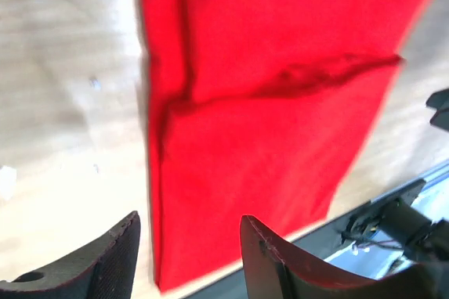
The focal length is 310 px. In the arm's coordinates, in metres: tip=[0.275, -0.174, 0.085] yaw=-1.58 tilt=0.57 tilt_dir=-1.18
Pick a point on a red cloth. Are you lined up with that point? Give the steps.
Red cloth: at (270, 81)
Where the gripper would land: (136, 149)
Gap right in the picture ≈ 0.095 m
Gap up in the picture ≈ 0.033 m
Picture right, in the arm's axes = (cos(yaw), sin(yaw)) = (cos(-1.58), sin(-1.58)) = (-0.009, -1.000)
Picture up, in the arm's axes = (-sin(yaw), cos(yaw)) = (1.000, -0.009)
Move = gap right × picture right + gap up × picture up = 0.095 × (-0.009, -1.000) + 0.033 × (1.000, -0.009) = (0.032, -0.095) m
Target = tip + move = (0.275, -0.174) + (0.032, -0.095) = (0.307, -0.269) m
Distance to move = √(0.032² + (-0.095)²) = 0.100 m
Lined up (within 0.02 m)? 0.100 ≥ 0.02, so no
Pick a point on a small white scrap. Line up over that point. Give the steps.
Small white scrap: at (5, 177)
Where the gripper would land: (136, 149)
Gap right in the picture ≈ -0.074 m
Gap up in the picture ≈ 0.006 m (measured parallel to the ground, though from here the point appears below the landing spot)
Picture right, in the arm's axes = (cos(yaw), sin(yaw)) = (cos(-1.58), sin(-1.58)) = (-0.009, -1.000)
Picture up, in the arm's axes = (-sin(yaw), cos(yaw)) = (1.000, -0.009)
Move = gap right × picture right + gap up × picture up = -0.074 × (-0.009, -1.000) + 0.006 × (1.000, -0.009) = (0.007, 0.074) m
Target = tip + move = (0.275, -0.174) + (0.007, 0.074) = (0.282, -0.100) m
Distance to move = √(0.007² + 0.074²) = 0.074 m
Lined up before moving (within 0.02 m)? 0.074 ≥ 0.02, so no
